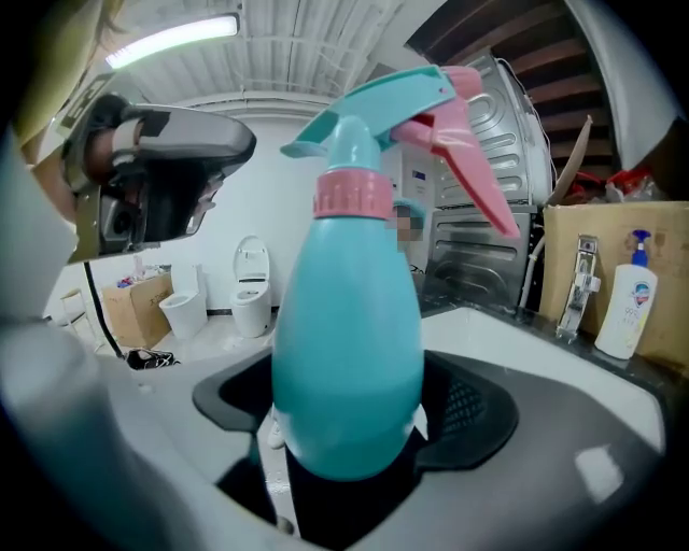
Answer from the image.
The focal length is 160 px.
Prompt: Report the depth value at pixel (205,294). No need to be exact.
Response: 1.5 m

Prompt: Please compute the straight-line distance between pixel (205,294) and the ribbed pink collar at pixel (350,195). No need to be exact.
Response: 2.2 m

Prompt: Who's farther from the camera here, pixel (227,193) or the ribbed pink collar at pixel (350,195)?
Response: pixel (227,193)

Prompt: Estimate the camera's range to pixel (397,164). No need to be exact.
Response: 2.2 m

Prompt: Which sits further from the lens, pixel (454,263) or pixel (249,333)?
Response: pixel (249,333)

Prompt: Which is the closer of the two, pixel (272,217) or pixel (464,222)?
Response: pixel (464,222)

Prompt: What is the direct line distance between pixel (454,263) and pixel (227,193)? No need to be exact.
Response: 2.3 m

Prompt: What's the as-the-crow-flies distance from pixel (464,222) to pixel (397,164)? No need to be exact.
Response: 2.2 m

